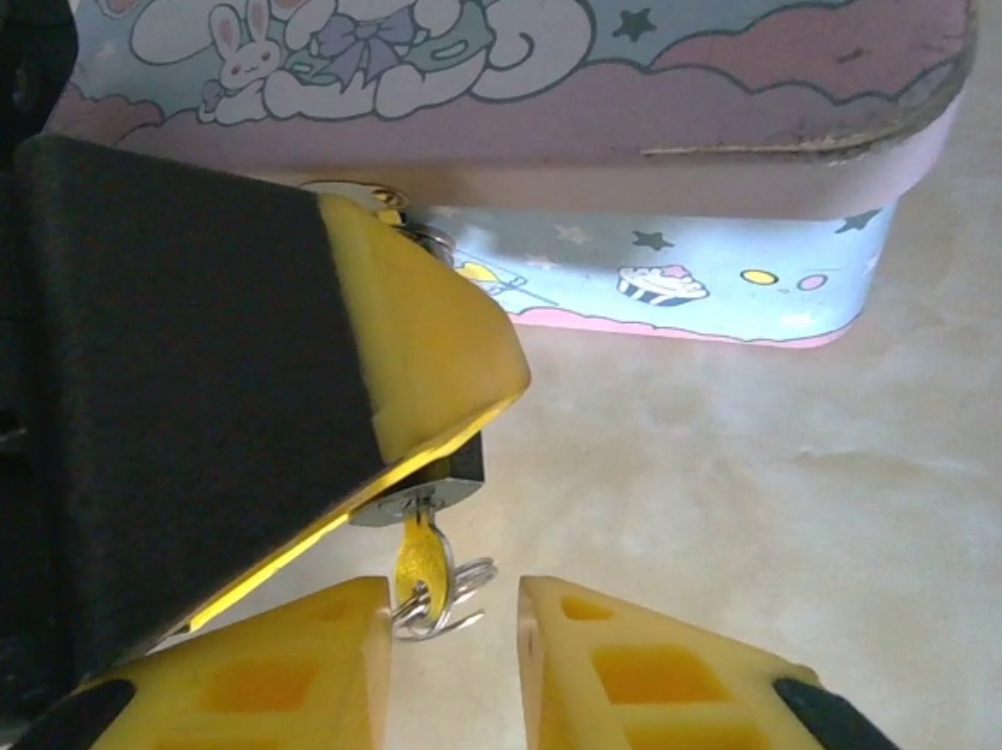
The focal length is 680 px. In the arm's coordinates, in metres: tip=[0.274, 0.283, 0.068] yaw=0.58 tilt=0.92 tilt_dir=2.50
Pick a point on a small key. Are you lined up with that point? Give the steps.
Small key: at (417, 558)
Spot straight below the gripper: (569, 617)
Error right in the image ≈ -0.010 m
Error up in the image ≈ 0.008 m
Image right, in the arm's axes = (cos(yaw), sin(yaw)) = (cos(0.58), sin(0.58)) = (0.836, 0.548)
Image up, in the arm's axes = (-sin(yaw), cos(yaw)) = (-0.548, 0.836)
Move = error right × image right + error up × image up = -0.010 × (0.836, 0.548) + 0.008 × (-0.548, 0.836) = (-0.013, 0.001) m
New position = tip + move = (0.274, 0.283) + (-0.013, 0.001) = (0.261, 0.284) m
Length of the move = √((-0.013)² + 0.001²) = 0.013 m
Lined up (within 0.02 m)? 0.013 < 0.02, so yes
